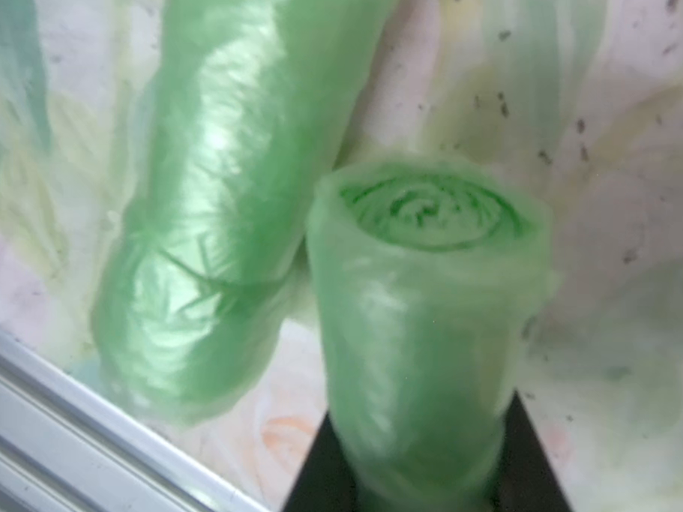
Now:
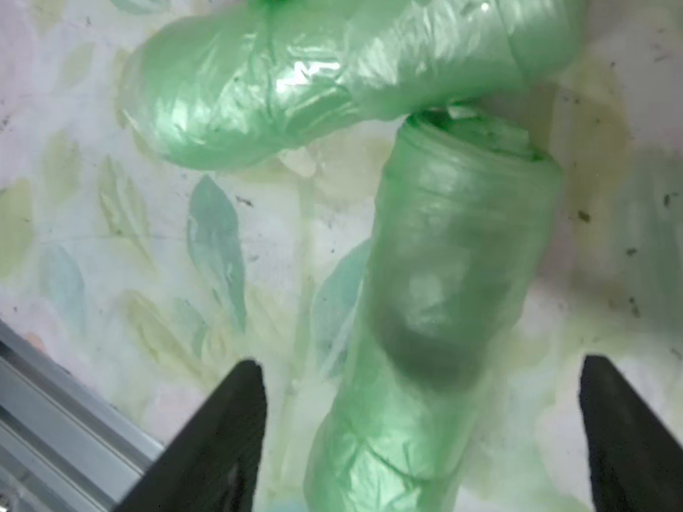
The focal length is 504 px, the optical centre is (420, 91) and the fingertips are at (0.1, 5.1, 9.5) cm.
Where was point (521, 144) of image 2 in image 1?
out of view
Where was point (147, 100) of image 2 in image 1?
out of view
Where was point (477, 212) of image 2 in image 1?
out of view
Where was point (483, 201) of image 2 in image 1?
out of view
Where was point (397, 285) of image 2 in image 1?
[193, 22]
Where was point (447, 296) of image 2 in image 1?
[255, 39]
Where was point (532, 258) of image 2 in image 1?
out of view
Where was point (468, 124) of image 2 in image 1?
out of view
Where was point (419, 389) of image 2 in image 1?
[218, 164]
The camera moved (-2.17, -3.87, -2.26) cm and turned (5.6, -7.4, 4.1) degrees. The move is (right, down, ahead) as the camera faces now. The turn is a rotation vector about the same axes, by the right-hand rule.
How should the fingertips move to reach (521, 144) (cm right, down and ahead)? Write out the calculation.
In image 1: out of view, so can't triangulate
Estimated depth ~ 11.1 cm
Right of the camera = (x - centre x) * depth / focal length = (521 - 420) * 11.1 / 504 = 2.2 cm
Down from the camera = (y - centre y) * depth / focal length = (144 - 91) * 11.1 / 504 = 1.2 cm
From the fingertips = (right, down, depth) - fingertips = (2.2, 1.2, 11.1) - (0.1, 5.1, 9.5) = (2.1, -3.9, 1.6) cm
Between the fingers? no
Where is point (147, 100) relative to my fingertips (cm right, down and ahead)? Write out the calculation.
In image 1: out of view, so can't triangulate
Estimated depth ~ 12.4 cm
Right of the camera = (x - centre x) * depth / focal length = (147 - 420) * 12.4 / 504 = -6.7 cm
Down from the camera = (y - centre y) * depth / focal length = (100 - 91) * 12.4 / 504 = 0.2 cm
From the fingertips = (right, down, depth) - fingertips = (-6.7, 0.2, 12.4) - (0.1, 5.1, 9.5) = (-6.8, -4.9, 2.9) cm
Between the fingers? no
